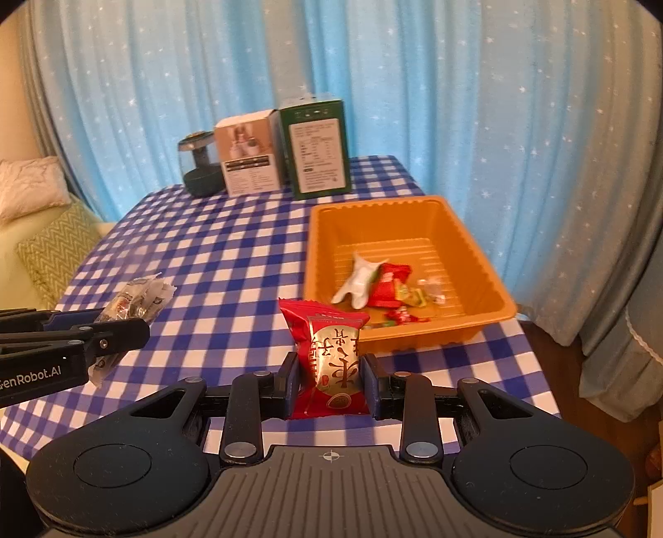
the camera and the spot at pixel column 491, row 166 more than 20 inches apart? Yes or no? yes
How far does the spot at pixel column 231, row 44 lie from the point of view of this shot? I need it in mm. Its depth is about 703 millimeters.
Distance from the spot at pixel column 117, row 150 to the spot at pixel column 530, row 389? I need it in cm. About 156.8 centimeters, straight-line.
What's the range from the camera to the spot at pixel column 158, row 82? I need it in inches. I'd estimate 31.6 inches.
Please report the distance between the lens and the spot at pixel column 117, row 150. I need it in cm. Approximately 104.7 centimeters.
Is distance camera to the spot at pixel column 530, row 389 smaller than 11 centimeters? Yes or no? no
